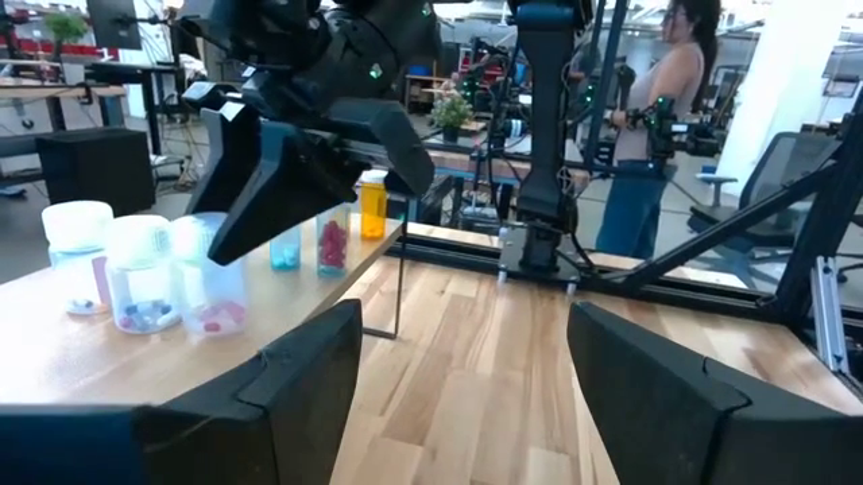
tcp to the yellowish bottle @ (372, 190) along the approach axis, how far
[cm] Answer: 29.7
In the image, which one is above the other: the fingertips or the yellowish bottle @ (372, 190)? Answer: the yellowish bottle @ (372, 190)
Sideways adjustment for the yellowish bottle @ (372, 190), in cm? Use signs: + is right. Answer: -6.7
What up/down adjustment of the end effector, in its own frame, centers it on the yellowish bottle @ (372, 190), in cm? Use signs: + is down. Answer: 3.4
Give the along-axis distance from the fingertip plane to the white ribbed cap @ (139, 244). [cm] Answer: 12.4
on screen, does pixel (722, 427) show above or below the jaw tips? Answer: below
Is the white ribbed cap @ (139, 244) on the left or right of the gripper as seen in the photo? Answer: left
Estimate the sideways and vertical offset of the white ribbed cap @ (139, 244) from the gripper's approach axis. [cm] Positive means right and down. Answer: -17.0, 2.4
